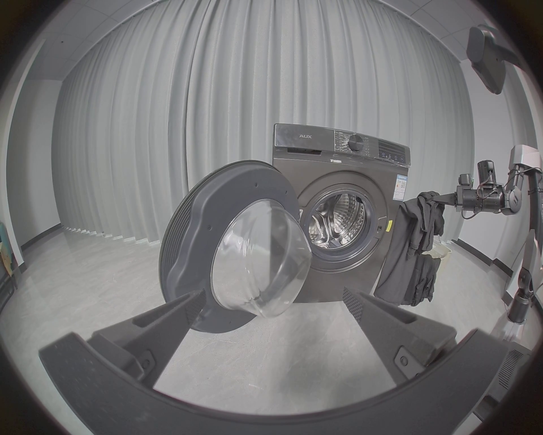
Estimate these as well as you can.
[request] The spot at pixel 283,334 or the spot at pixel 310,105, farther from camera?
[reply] Of the spot at pixel 283,334 and the spot at pixel 310,105, the camera is farther from the spot at pixel 310,105.
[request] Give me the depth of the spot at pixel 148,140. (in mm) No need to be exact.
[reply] The distance between the lens and the spot at pixel 148,140 is 892 mm.
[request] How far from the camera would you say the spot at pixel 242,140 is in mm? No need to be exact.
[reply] The picture puts the spot at pixel 242,140 at a depth of 951 mm.
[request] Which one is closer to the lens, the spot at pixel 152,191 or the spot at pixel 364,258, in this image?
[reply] Weighing the spot at pixel 152,191 against the spot at pixel 364,258 for camera distance, the nearer is the spot at pixel 364,258.
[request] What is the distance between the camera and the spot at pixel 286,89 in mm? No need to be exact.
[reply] The spot at pixel 286,89 lies at roughly 827 mm from the camera.
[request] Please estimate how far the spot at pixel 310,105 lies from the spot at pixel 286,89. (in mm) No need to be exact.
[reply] The Euclidean distance from the spot at pixel 310,105 to the spot at pixel 286,89 measures 212 mm.
